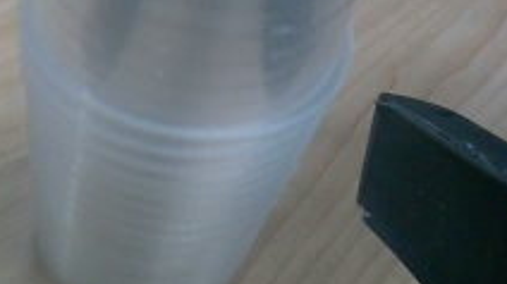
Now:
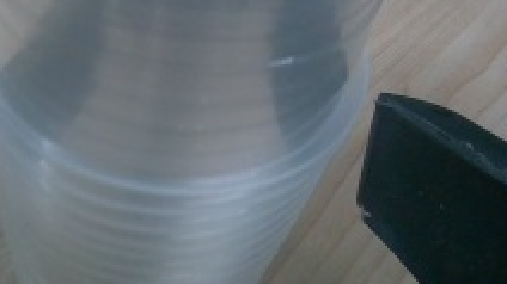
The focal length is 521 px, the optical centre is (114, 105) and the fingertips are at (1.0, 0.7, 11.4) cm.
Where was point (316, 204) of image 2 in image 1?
[307, 176]
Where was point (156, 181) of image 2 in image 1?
[175, 124]
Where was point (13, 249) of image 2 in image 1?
[43, 199]
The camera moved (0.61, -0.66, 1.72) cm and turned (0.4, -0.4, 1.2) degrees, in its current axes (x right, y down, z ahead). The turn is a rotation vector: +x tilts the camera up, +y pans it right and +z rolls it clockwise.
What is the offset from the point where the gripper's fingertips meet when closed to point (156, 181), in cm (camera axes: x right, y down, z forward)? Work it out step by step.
Same point in image 1: (175, 124)
Lens distortion: small
With the camera's turn undone = (175, 124) rotated by (-0.4, 0.4, -1.2) degrees = (179, 126)
Disparity in y = 126 − 181 = -55 px
Pixels from centre = 126 − 105 = 21 px
Depth = (focal length × move down − pixels from centre × move ahead) ÷ disparity = (521 × (-0.66) − 21 × 1.72) ÷ (-55) = (-343.86 − 36.12) ÷ (-55) = -379.98 ÷ (-55) = 6.9 cm
Right of the camera = (x − centre x) × depth ÷ focal length = (156 − 114) × 6.9 ÷ 521 = 0.6 cm
Down from the camera = (y − centre y) × depth ÷ focal length = (181 − 105) × 6.9 ÷ 521 = 1.0 cm
Offset = (right, down, depth) − fingertips = (0.6, 1.0, 6.9) − (1.0, 0.7, 11.4) = (-0.4, 0.3, -4.5) cm
Is that point where the fingertips would close? maybe
